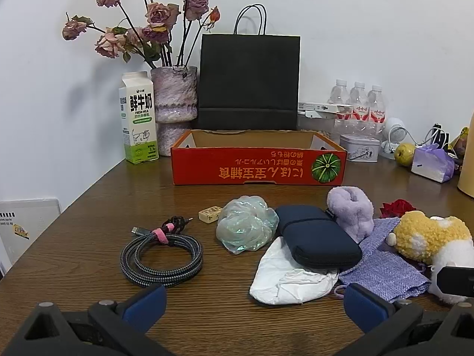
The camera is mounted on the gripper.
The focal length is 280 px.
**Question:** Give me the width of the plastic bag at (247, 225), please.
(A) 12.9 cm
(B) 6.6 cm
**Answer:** (B)

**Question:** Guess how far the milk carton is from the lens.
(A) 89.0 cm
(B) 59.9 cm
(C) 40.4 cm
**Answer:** (B)

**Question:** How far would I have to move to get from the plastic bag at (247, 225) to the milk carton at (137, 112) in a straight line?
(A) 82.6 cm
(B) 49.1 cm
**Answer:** (B)

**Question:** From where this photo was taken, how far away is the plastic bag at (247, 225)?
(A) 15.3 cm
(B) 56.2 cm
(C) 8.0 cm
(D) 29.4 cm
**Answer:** (D)

